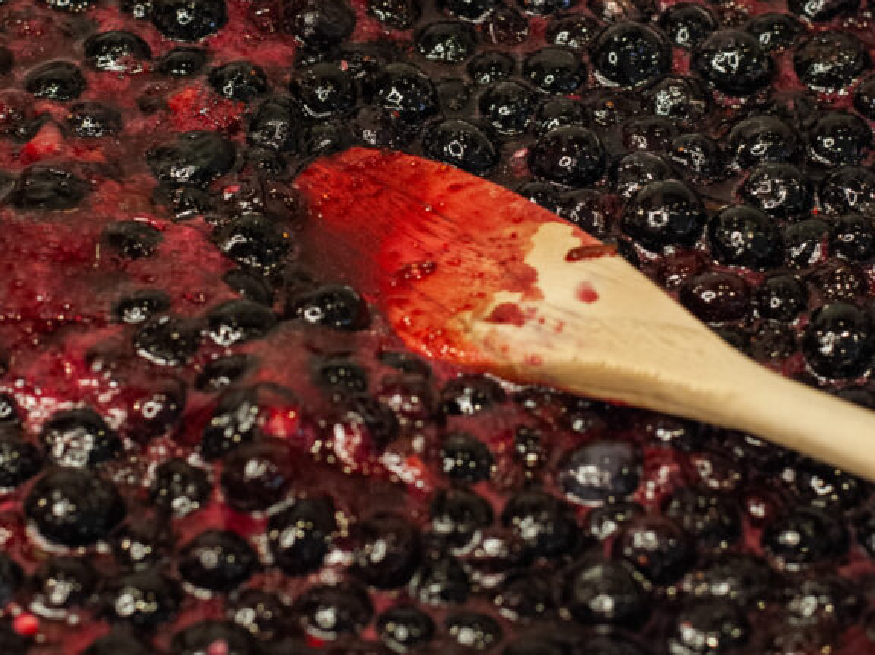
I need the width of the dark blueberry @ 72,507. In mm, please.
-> 13 mm
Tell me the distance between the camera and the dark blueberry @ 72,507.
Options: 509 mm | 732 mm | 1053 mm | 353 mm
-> 353 mm
